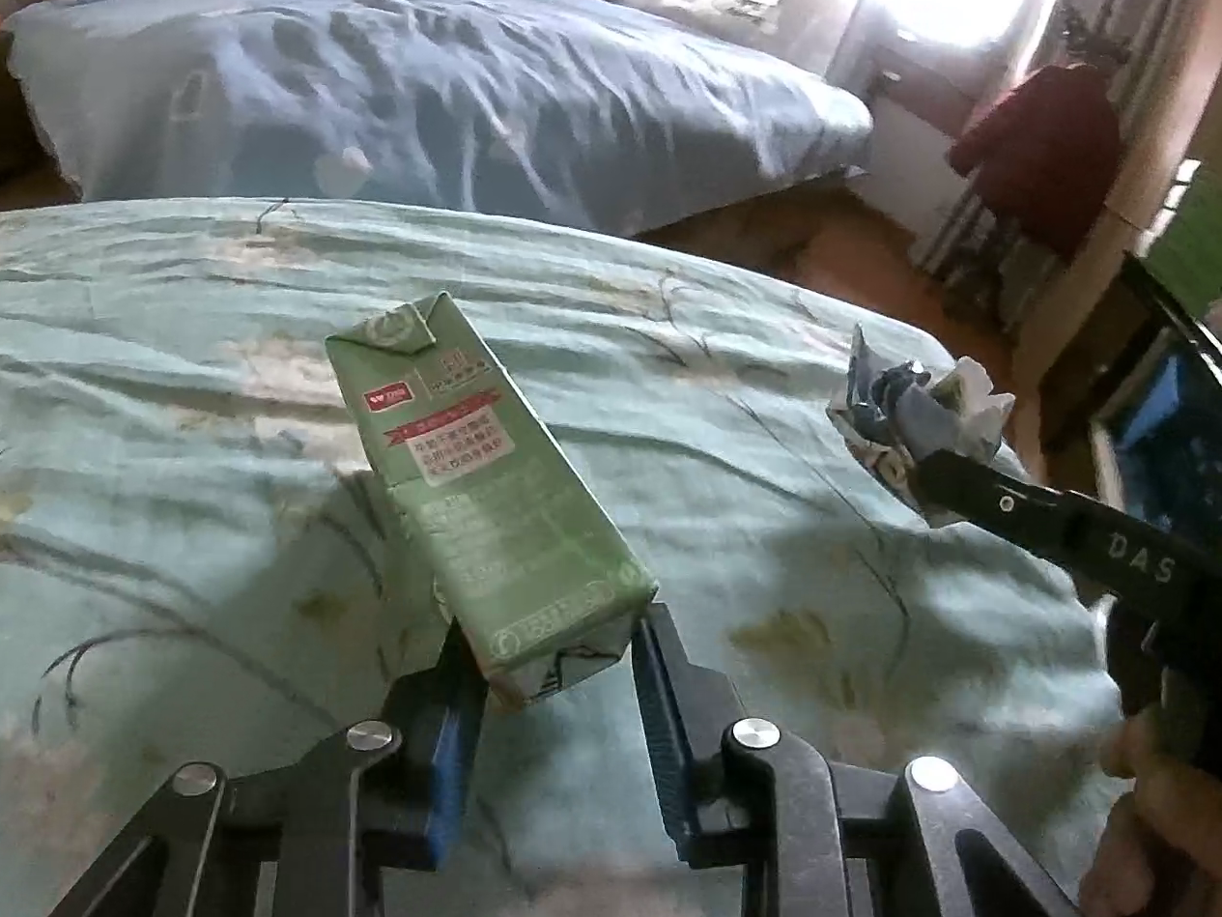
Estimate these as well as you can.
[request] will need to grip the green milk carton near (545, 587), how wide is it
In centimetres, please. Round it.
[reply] 3 centimetres.
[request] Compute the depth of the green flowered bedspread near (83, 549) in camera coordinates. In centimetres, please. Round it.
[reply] 12 centimetres.
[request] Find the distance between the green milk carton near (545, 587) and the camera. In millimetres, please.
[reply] 91 millimetres.
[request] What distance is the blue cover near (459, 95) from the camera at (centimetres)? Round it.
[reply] 33 centimetres.
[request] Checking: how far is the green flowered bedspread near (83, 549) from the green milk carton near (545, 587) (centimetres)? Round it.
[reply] 12 centimetres.
